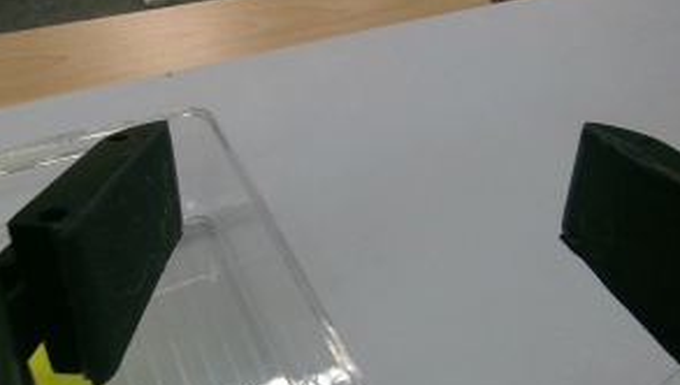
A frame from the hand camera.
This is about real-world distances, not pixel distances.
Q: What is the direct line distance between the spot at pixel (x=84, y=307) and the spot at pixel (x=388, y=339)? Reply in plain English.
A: Straight-line distance, the spot at pixel (x=84, y=307) to the spot at pixel (x=388, y=339): 18.6 centimeters.
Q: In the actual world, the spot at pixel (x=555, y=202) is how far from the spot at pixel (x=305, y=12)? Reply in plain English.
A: Straight-line distance, the spot at pixel (x=555, y=202) to the spot at pixel (x=305, y=12): 25.9 centimeters.
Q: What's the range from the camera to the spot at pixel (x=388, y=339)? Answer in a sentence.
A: The z-distance from the camera to the spot at pixel (x=388, y=339) is 24.0 centimeters.
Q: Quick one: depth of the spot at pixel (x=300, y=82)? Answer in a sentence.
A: The spot at pixel (x=300, y=82) appears at a camera distance of 34.2 centimeters.
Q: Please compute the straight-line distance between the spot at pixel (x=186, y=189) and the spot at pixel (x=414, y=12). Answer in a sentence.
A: The real-world distance between the spot at pixel (x=186, y=189) and the spot at pixel (x=414, y=12) is approximately 29.0 centimeters.
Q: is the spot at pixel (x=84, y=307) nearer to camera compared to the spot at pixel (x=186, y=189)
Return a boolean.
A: true
